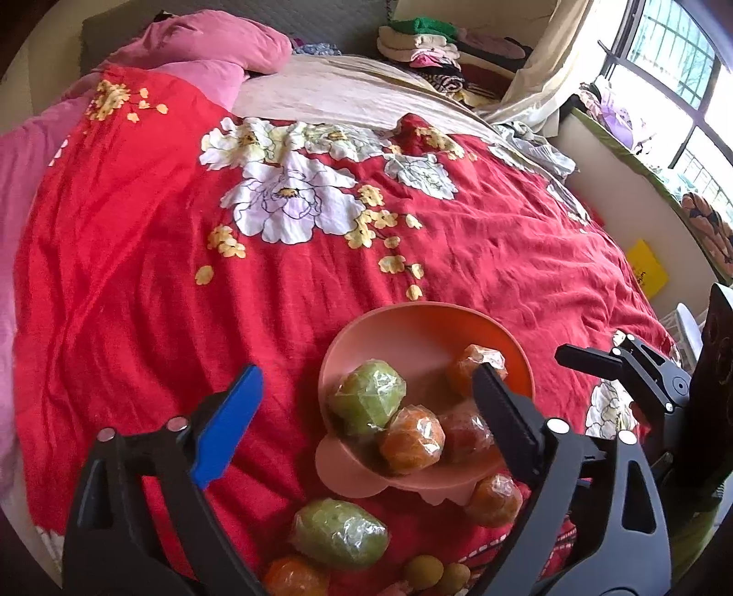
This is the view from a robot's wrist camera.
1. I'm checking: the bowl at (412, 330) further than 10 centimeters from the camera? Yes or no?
Yes.
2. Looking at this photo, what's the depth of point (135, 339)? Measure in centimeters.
About 15.7 centimeters.
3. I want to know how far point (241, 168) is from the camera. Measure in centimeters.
About 28.9 centimeters.
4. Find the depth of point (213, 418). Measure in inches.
About 2.8 inches.
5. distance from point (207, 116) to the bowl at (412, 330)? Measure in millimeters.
About 390 millimeters.
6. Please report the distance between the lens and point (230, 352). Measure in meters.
About 0.167 meters.
